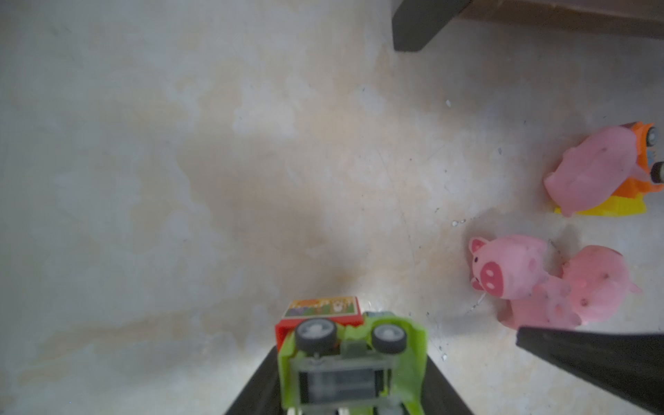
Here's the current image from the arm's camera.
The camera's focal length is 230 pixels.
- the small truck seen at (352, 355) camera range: 7 cm
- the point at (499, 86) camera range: 14 cm
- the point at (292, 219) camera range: 11 cm
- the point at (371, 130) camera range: 12 cm
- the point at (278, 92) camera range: 10 cm
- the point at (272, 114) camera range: 10 cm
